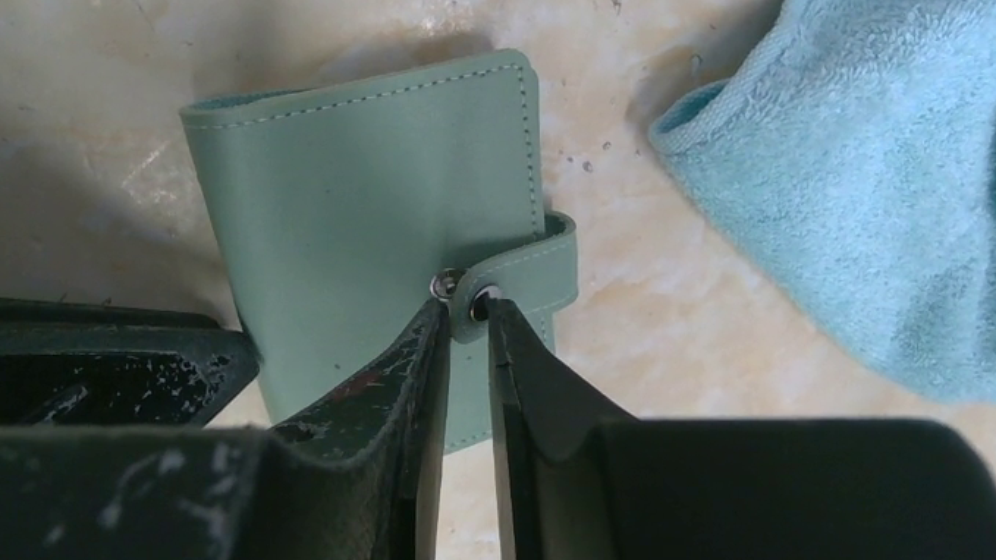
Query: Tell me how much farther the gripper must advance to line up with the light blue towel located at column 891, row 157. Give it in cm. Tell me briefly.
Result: 5.2 cm along the approach axis.
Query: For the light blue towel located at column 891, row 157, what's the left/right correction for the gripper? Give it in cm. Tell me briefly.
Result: Something like 12.2 cm right.
